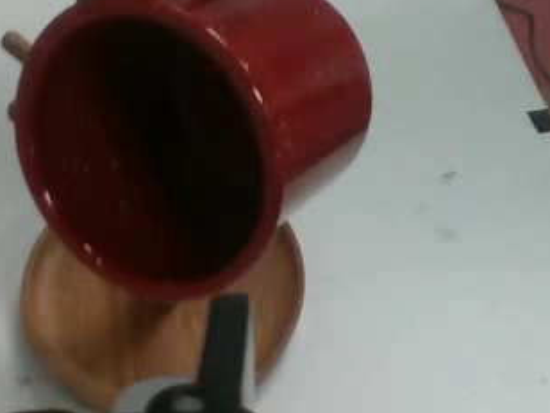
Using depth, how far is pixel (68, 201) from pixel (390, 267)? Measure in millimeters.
Roughly 271 mm.
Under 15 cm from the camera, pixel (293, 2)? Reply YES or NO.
NO.
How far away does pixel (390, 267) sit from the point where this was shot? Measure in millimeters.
Roughly 605 mm.
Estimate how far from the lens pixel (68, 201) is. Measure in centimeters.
Roughly 37.2 cm.
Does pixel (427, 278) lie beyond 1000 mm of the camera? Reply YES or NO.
NO.
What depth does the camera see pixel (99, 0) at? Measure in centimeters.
Roughly 32.7 cm.
